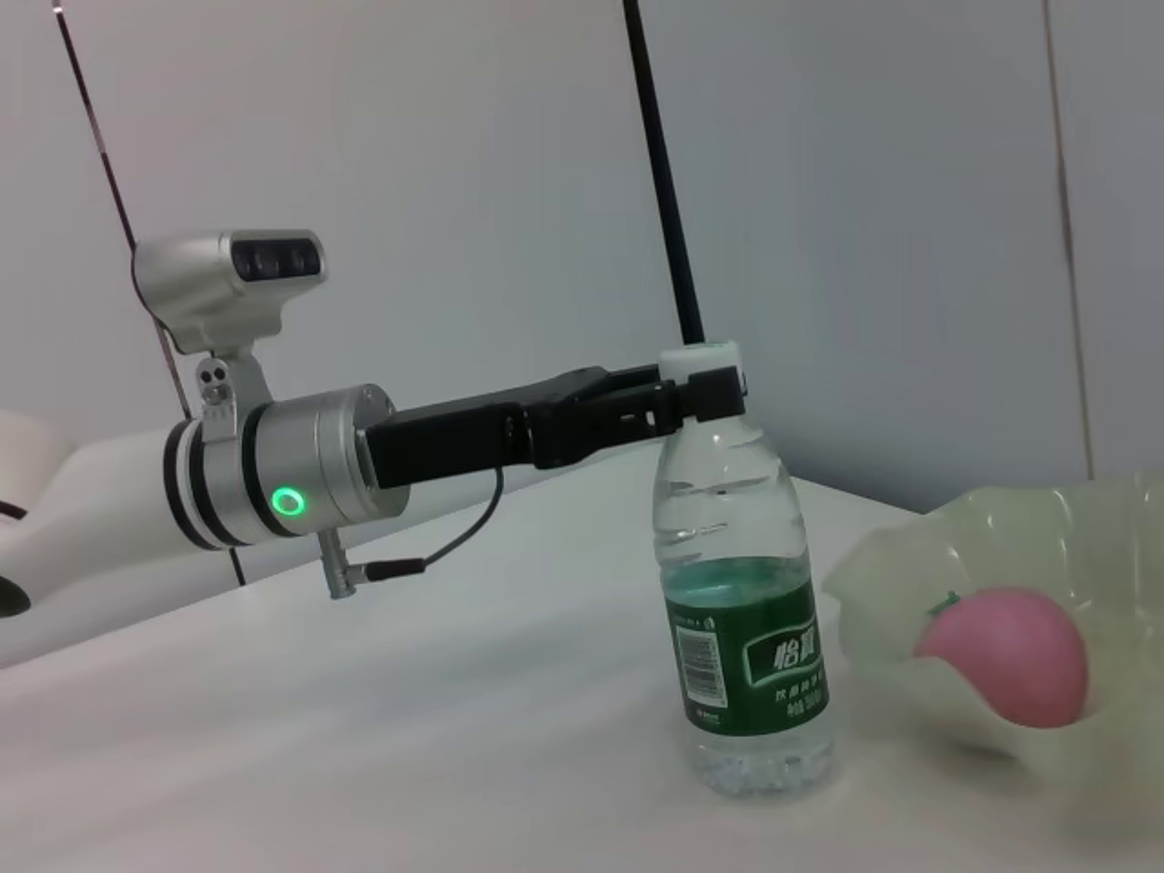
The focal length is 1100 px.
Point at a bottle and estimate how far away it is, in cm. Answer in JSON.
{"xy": [730, 522], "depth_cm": 40.5}
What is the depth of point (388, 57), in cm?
79.9
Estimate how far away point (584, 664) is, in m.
0.576
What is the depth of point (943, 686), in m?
0.401
